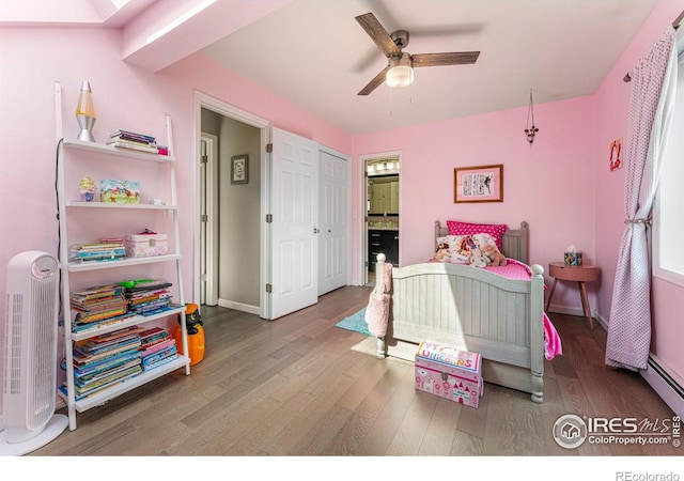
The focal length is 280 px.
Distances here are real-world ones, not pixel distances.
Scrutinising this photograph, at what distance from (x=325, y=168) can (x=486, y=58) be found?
7.80 ft

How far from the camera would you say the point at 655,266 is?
1837mm

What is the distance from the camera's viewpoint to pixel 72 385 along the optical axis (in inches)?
57.9

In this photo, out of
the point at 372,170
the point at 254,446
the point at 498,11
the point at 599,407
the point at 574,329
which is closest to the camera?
the point at 254,446

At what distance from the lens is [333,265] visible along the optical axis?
176 inches

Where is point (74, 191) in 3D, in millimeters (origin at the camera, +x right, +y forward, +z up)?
(-1614, 1699, 293)

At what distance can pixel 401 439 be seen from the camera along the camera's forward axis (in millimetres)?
1382

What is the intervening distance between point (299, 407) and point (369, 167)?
5.72m

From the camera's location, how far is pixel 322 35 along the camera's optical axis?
2.17 m

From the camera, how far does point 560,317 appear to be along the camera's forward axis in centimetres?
320

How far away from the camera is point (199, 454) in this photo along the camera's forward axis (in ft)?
4.22

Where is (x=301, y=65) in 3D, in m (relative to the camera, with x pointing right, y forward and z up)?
(-0.37, 2.61, 1.62)

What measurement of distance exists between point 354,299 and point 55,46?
3517 mm

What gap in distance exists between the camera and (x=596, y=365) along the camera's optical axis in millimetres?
2100

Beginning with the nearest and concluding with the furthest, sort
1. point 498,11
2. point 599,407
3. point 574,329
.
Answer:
point 599,407, point 498,11, point 574,329

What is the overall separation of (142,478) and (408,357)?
1.66 metres

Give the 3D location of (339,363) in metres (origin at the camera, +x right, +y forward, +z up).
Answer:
(-0.02, 2.15, -0.94)

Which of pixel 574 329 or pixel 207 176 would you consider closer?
pixel 574 329

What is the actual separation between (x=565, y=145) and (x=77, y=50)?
4.55 m

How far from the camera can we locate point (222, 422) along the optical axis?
1.50 meters

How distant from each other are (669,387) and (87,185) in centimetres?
353

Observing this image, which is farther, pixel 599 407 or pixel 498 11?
pixel 498 11
